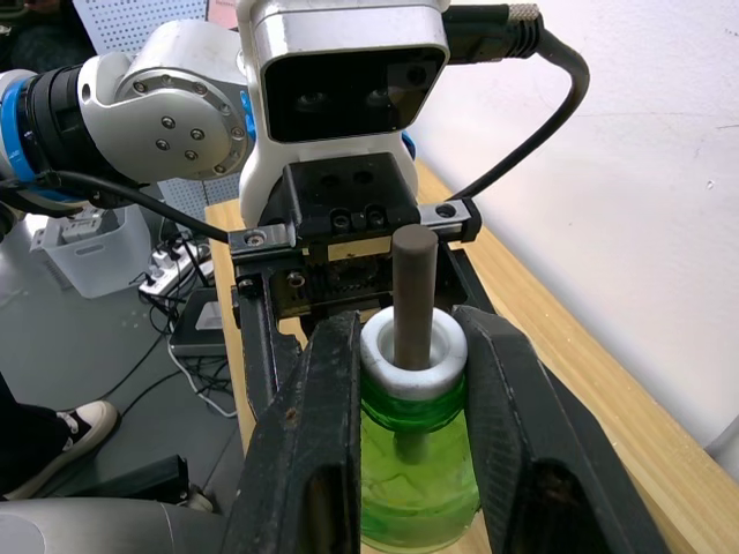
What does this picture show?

It shows a robotic gripper holding a green bottle with a rod sticking out of its top, facing another robot arm in a workspace.

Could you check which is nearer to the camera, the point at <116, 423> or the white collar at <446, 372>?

white collar at <446, 372>

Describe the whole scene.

A gripper's dark jaws hold a green translucent bottle with a white ring and a brownish-grey rod at its top, above a wooden surface beside a white wall. Behind it is another robot arm with a camera-like module and black cables. On the grey floor to the left are a plastic bin, tangled cords and a person's shoe.

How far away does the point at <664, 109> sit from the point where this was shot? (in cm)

27.7

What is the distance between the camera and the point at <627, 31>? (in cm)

28.5

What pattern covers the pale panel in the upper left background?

It is covered with a regular grid of small holes.

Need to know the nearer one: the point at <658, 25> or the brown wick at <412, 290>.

brown wick at <412, 290>

